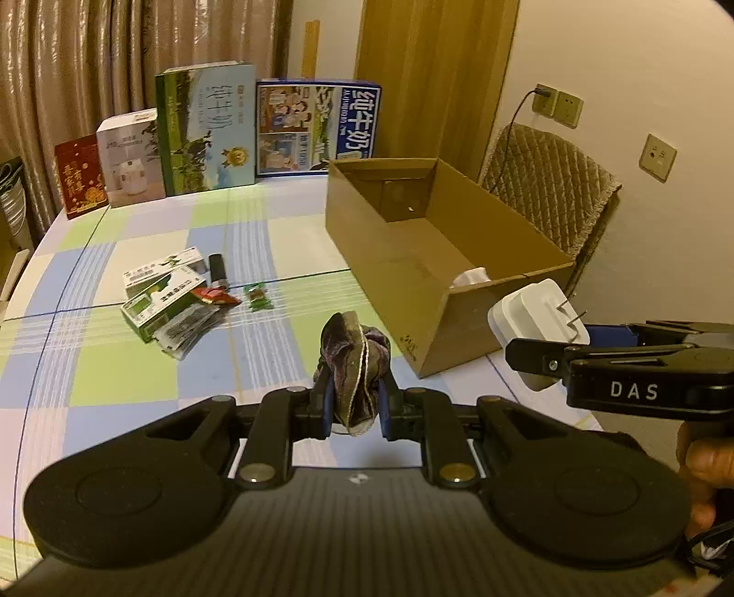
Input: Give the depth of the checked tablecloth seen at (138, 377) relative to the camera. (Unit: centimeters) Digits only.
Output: 32.8
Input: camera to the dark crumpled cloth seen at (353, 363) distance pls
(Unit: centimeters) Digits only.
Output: 14.2
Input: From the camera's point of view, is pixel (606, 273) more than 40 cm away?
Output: yep
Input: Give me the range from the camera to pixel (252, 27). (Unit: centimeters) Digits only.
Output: 113.3
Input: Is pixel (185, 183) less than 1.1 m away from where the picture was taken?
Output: yep
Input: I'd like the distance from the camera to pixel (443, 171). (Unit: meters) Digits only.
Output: 0.582
